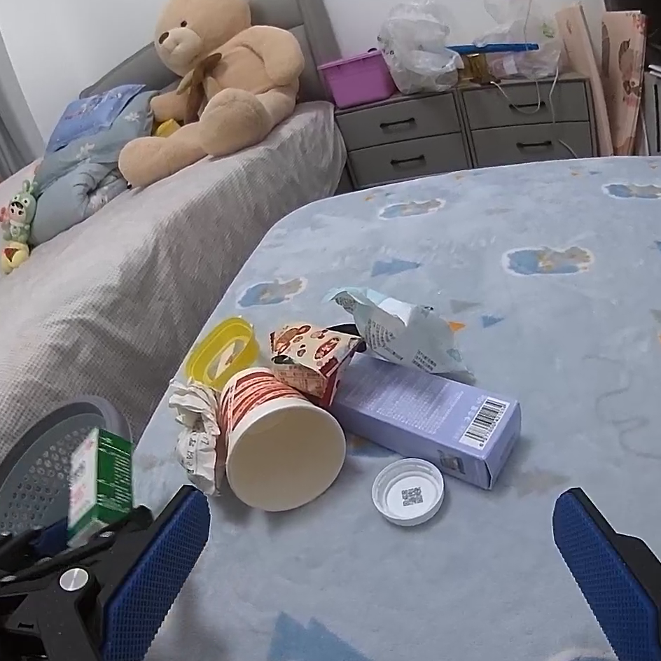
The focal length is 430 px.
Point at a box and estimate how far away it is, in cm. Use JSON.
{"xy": [461, 427], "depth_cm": 22.9}
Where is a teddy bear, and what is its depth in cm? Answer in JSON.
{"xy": [243, 92], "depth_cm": 94.0}
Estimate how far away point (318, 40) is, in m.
1.370
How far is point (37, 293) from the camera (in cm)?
65.6
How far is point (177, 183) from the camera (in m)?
0.956
